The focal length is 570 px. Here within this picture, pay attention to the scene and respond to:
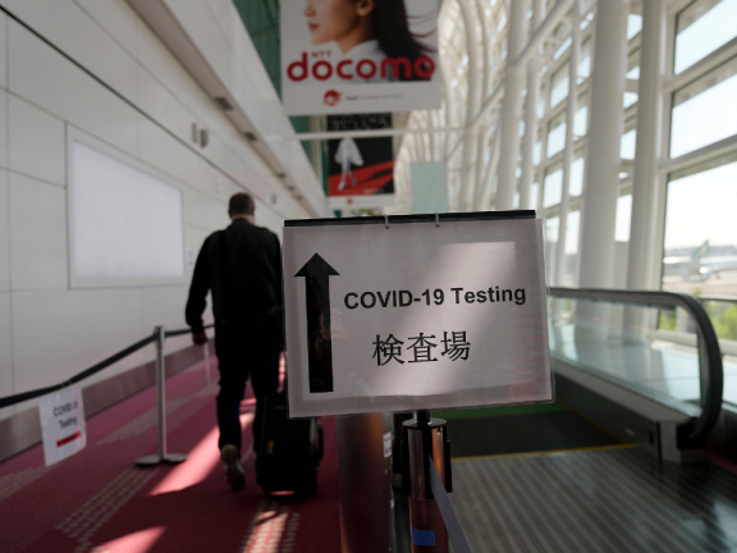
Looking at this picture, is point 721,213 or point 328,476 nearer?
point 328,476

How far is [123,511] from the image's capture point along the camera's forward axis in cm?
322

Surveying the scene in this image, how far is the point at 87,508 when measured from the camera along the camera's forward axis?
327 cm

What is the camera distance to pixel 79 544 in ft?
9.21

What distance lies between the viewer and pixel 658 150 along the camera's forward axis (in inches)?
320

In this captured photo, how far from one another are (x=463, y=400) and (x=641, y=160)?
7348 mm

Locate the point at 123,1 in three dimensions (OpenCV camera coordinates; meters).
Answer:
(-2.75, -3.09, 6.61)

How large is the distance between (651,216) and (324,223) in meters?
7.92

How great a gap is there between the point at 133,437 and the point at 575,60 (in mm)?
10009

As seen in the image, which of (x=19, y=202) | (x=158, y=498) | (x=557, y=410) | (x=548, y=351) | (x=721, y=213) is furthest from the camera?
(x=721, y=213)

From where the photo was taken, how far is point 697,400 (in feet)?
12.5

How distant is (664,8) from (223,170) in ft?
25.5

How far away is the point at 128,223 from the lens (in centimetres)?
664

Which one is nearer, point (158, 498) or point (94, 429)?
point (158, 498)

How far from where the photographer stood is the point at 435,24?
283 inches

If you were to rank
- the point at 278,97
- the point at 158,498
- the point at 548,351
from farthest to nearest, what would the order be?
1. the point at 278,97
2. the point at 158,498
3. the point at 548,351

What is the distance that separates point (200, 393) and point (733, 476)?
17.5ft

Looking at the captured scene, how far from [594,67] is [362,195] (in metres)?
8.31

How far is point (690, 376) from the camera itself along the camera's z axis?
3889 mm

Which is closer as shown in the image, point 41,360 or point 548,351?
point 548,351

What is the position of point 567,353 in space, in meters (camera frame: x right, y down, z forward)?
(2.23, 0.87, 6.33)

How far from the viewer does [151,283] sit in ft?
23.8

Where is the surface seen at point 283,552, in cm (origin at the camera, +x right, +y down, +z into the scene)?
(-38, 124, 260)
